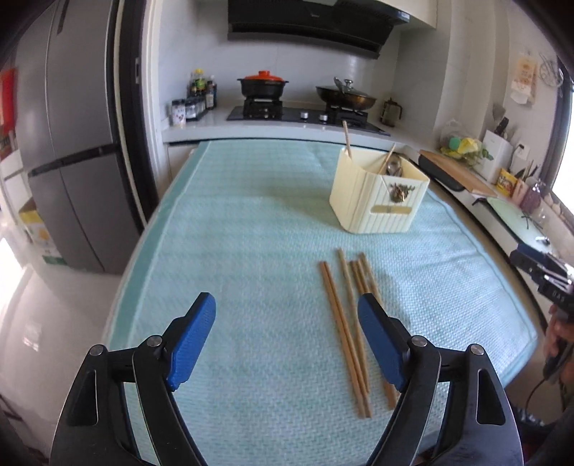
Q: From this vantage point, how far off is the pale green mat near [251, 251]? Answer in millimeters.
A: Roughly 348 mm
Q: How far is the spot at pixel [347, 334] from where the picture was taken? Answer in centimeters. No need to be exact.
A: Roughly 25 cm
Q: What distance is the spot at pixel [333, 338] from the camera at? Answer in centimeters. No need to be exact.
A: Roughly 25 cm
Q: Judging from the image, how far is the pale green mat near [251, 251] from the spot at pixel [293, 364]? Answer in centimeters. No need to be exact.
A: Roughly 19 cm
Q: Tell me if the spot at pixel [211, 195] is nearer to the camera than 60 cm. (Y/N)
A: Y
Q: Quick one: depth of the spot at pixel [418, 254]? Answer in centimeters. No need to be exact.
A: Roughly 37 cm
